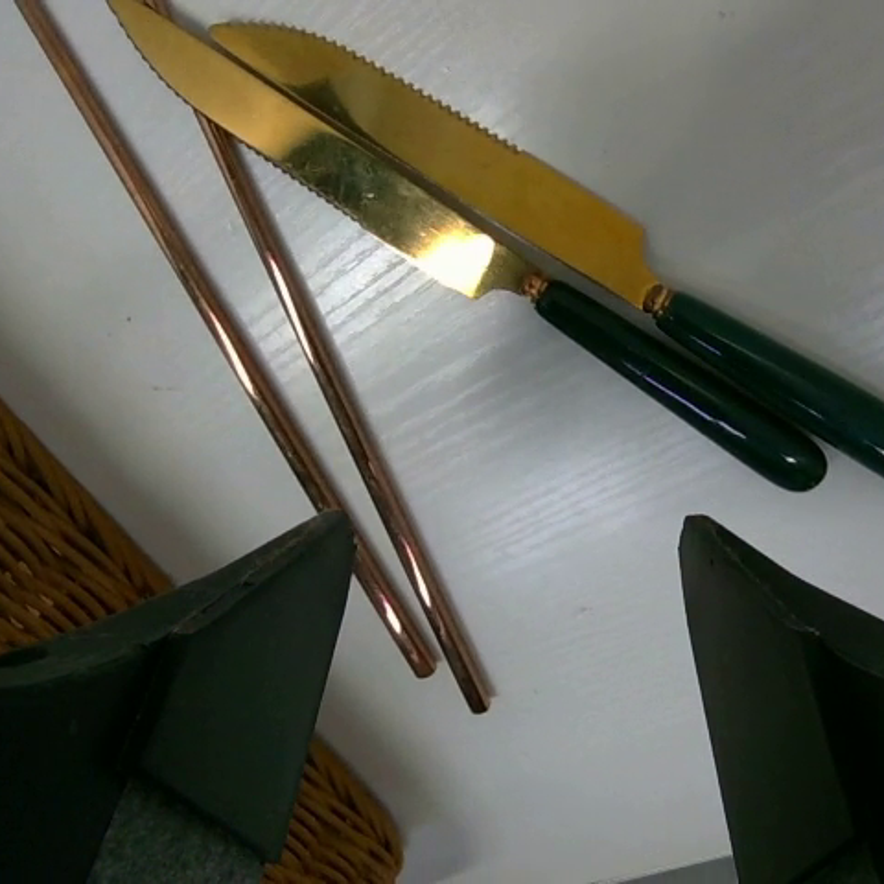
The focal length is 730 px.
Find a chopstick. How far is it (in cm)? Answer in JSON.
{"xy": [290, 284], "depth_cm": 18.3}
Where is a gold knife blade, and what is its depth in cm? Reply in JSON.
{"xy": [501, 183], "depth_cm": 16.1}
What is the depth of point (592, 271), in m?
0.17
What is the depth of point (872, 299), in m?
0.16
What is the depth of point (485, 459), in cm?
19.9
